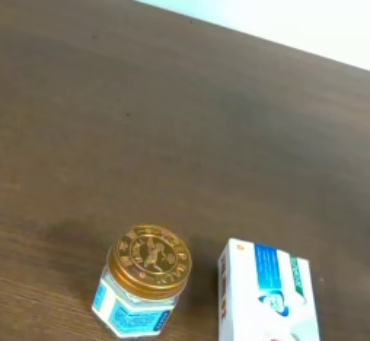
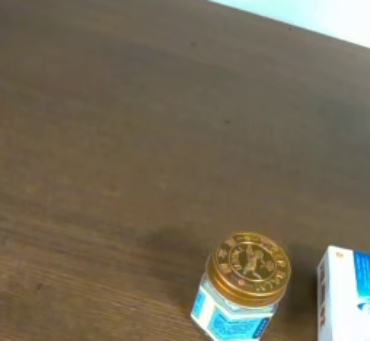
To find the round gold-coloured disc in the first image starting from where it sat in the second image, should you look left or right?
Left.

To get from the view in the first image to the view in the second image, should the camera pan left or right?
Left.

